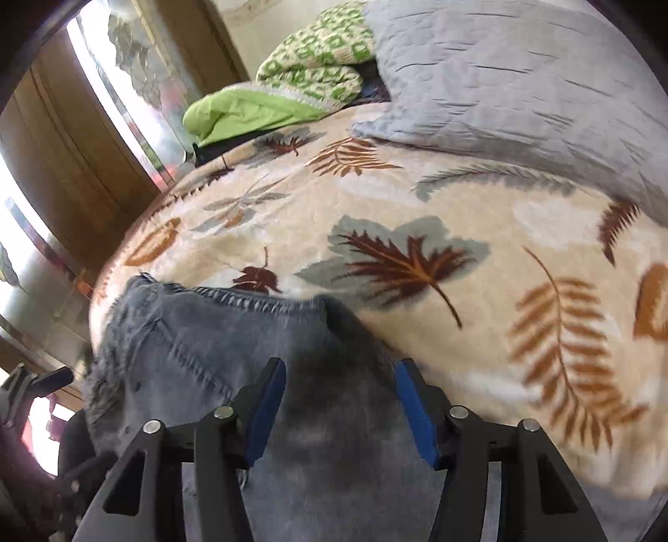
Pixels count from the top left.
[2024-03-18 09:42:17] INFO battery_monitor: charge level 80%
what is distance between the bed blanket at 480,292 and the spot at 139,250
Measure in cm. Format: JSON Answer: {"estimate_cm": 53.3}
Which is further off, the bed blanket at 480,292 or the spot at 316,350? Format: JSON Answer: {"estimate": "bed blanket at 480,292"}
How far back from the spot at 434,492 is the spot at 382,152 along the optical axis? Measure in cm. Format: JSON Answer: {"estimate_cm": 23.2}
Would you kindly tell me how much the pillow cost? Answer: Sorry, the photo can't show that.
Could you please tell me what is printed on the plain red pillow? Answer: The pillow is actually grey, not red.
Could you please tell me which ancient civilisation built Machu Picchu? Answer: The Inca civilisation.
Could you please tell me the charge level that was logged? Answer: The logged charge level was 80%.
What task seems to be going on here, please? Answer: The gripper appears to be reaching for a dark grey garment, perhaps to pick it up or tidy it.
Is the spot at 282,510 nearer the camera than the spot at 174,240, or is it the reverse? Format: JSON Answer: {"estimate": "spot at 282,510"}
